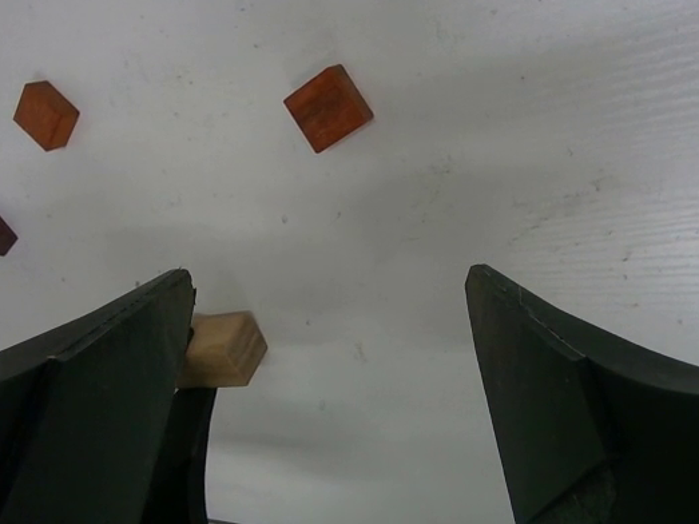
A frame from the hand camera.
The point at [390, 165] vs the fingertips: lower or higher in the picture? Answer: In the picture, the point at [390, 165] appears higher than the fingertips.
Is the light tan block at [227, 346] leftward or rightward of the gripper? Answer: Confirmed: left.
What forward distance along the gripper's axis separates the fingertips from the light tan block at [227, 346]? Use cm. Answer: Approximately 5.0 centimeters.
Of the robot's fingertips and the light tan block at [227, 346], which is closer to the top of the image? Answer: The robot's fingertips are nearer the top of the image than the light tan block at [227, 346].
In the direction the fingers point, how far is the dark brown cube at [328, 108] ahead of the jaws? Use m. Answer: Close to 0.106 meters.
